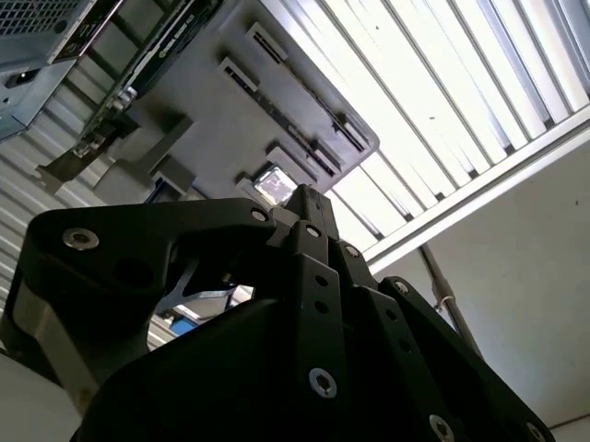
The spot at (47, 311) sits 0.07 m from the camera.
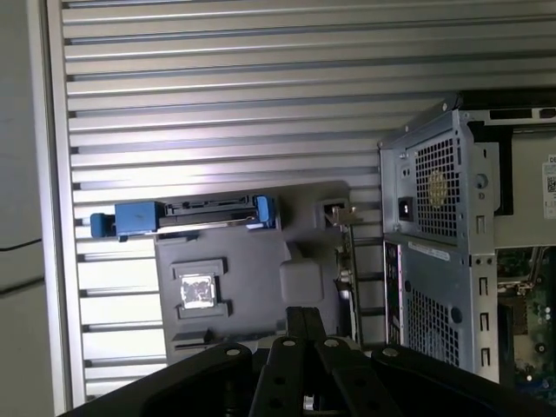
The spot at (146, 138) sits 0.38 m from the camera.
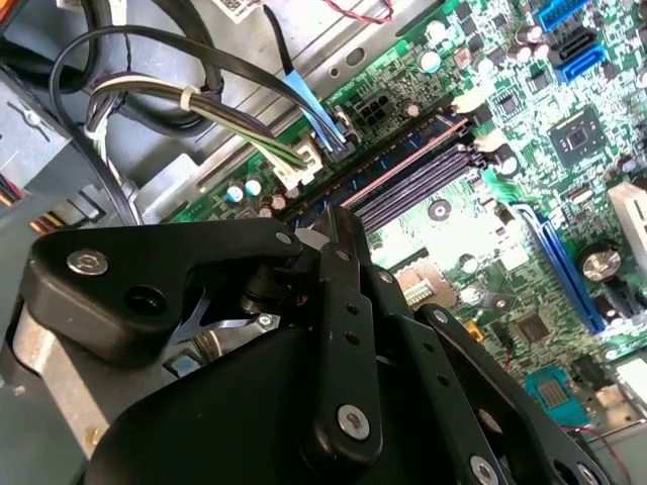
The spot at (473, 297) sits 0.23 m from the camera.
